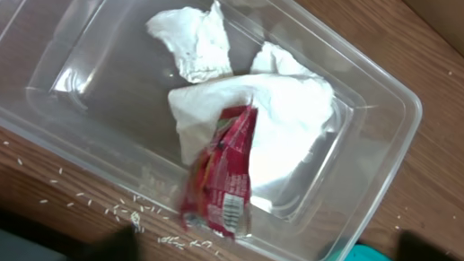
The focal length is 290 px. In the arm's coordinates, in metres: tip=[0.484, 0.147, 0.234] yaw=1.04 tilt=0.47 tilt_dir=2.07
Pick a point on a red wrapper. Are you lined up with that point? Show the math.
Red wrapper: at (214, 209)
Spot straight below the gripper: (229, 182)
Gap right in the image: about -0.010 m
Gap up in the image: about -0.017 m
Image right, in the arm's axes = (cos(yaw), sin(yaw)) = (cos(1.04), sin(1.04)) = (0.506, 0.862)
Image up, in the arm's axes = (-sin(yaw), cos(yaw)) = (-0.862, 0.506)
Move = gap right * image right + gap up * image up = -0.010 * (0.506, 0.862) + (-0.017) * (-0.862, 0.506) = (0.010, -0.017) m
New position = tip + move = (0.484, 0.147) + (0.010, -0.017) = (0.494, 0.130) m
Distance to move = sqrt(0.010^2 + (-0.017)^2) = 0.01972 m
Lined up (within 0.02 m)? 0.01972 < 0.02, so yes
